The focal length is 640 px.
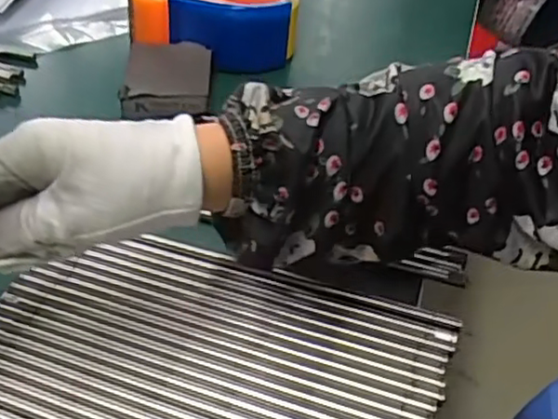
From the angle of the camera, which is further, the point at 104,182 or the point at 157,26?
the point at 157,26

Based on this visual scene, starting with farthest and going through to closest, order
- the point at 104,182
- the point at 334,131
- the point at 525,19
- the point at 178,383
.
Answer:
the point at 525,19 > the point at 178,383 > the point at 334,131 > the point at 104,182

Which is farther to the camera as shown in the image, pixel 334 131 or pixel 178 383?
pixel 178 383

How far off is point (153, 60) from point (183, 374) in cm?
30.0

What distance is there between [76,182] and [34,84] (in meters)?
0.324

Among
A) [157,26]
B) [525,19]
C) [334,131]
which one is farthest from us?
[525,19]

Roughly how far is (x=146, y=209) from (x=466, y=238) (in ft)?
0.546

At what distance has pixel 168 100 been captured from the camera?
1.629 ft

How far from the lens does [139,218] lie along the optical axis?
27.8 cm

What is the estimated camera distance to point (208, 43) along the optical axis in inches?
21.36

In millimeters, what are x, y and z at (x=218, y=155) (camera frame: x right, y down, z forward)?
(-28, -24, 290)

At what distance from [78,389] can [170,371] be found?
4.8 cm

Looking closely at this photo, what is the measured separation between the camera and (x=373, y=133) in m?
0.303

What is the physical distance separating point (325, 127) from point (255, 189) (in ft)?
0.141

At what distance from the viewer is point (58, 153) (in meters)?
0.270

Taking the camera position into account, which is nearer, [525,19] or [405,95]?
[405,95]

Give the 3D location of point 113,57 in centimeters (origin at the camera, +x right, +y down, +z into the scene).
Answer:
(-14.8, -13.6, 57.4)

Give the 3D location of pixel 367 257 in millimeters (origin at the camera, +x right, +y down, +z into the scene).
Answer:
(47, 26, 348)

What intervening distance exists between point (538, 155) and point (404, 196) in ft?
0.214

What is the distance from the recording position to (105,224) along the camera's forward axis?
27.2 centimetres

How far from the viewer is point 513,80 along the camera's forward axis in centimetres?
31.1

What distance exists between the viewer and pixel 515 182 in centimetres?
31.3

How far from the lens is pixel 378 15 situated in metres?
0.783
